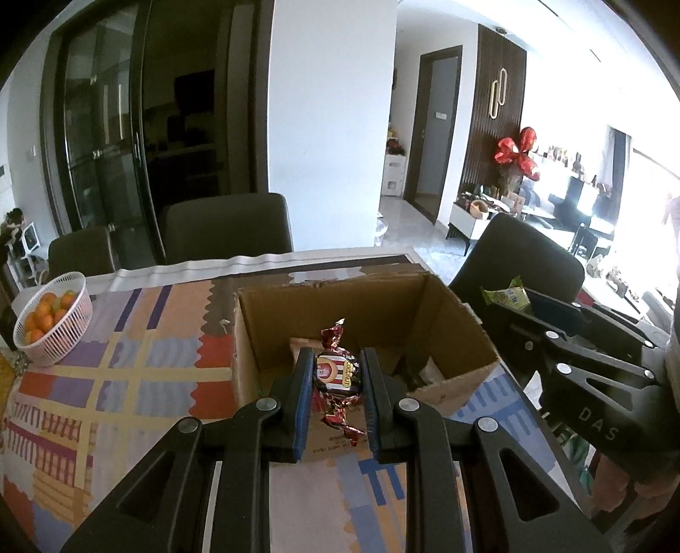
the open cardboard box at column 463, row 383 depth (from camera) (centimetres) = 19.6
